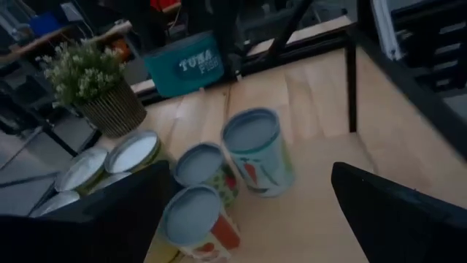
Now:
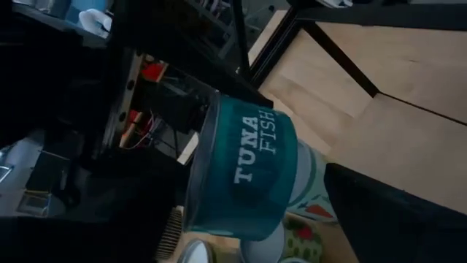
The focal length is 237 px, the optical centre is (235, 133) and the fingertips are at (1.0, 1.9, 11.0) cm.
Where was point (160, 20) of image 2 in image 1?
out of view
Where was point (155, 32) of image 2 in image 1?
out of view
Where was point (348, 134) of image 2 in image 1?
[311, 142]
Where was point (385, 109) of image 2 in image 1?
[349, 145]
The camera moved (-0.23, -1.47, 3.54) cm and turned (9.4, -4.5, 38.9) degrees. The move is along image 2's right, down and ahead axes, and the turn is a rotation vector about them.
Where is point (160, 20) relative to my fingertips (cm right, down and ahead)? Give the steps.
Same point in image 1: out of view, so can't triangulate
Estimated depth ≈ 11.3 cm
Right of the camera = (x − centre x) × depth ÷ focal length = (160 − 235) × 11.3 ÷ 237 = -3.6 cm
Down from the camera = (y − centre y) × depth ÷ focal length = (20 − 133) × 11.3 ÷ 237 = -5.4 cm
From the fingertips = (right, down, depth) − fingertips = (-3.6, -5.4, 11.3) − (1.0, 1.9, 11.0) = (-4.6, -7.3, 0.3) cm
Between the fingers? no
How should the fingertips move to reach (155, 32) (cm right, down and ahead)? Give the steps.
Same point in image 1: out of view, so can't triangulate
Estimated depth ≈ 11.5 cm
Right of the camera = (x − centre x) × depth ÷ focal length = (155 − 235) × 11.5 ÷ 237 = -3.9 cm
Down from the camera = (y − centre y) × depth ÷ focal length = (32 − 133) × 11.5 ÷ 237 = -4.9 cm
From the fingertips = (right, down, depth) − fingertips = (-3.9, -4.9, 11.5) − (1.0, 1.9, 11.0) = (-4.9, -6.8, 0.5) cm
Between the fingers? no
